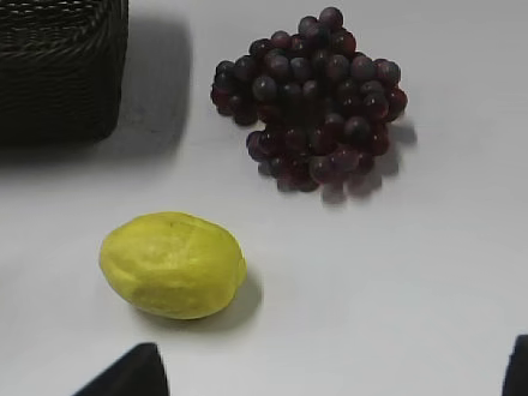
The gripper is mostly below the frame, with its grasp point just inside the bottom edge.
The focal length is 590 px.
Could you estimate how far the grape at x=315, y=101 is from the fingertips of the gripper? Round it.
0.34 meters.
